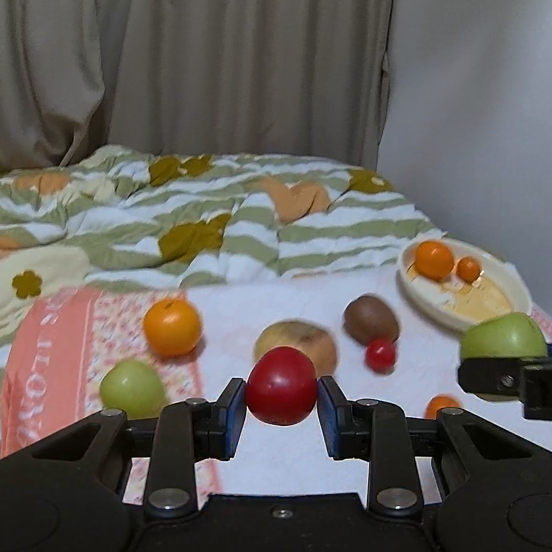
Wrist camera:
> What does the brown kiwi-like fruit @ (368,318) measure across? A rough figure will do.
Roughly 55 mm.
